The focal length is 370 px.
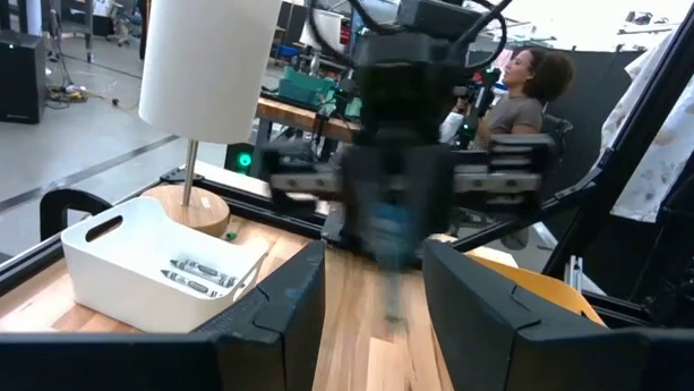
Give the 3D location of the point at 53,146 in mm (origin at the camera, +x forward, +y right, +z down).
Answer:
(2617, -2128, -354)

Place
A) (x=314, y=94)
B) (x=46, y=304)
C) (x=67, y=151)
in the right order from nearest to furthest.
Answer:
(x=46, y=304)
(x=314, y=94)
(x=67, y=151)

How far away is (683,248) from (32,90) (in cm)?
440.2

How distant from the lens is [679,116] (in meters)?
1.953

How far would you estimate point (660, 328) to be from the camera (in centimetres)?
66.2

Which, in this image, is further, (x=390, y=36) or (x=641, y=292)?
(x=641, y=292)

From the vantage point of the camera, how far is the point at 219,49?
1.470 feet

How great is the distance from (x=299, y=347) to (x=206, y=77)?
1.511 feet

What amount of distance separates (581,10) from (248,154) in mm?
4091

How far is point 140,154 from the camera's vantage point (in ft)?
9.465

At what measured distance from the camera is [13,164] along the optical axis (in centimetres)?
226.2

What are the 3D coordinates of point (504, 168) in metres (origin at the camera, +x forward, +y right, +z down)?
(0.234, 0.100, -0.017)

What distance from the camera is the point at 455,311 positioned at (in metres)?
0.082

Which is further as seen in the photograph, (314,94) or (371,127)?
(314,94)

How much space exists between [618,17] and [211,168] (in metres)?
4.718

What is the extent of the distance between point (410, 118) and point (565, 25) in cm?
492.1

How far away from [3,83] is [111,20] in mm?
3163

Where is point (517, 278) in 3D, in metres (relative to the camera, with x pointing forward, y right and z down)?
(0.596, 0.278, 0.134)

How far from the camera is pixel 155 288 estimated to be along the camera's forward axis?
36.4cm

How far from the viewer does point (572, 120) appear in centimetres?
325.7

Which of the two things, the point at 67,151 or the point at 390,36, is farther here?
the point at 67,151

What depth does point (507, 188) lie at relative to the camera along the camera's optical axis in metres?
0.230

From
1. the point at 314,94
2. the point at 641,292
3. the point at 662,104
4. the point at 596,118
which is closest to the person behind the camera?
the point at 662,104
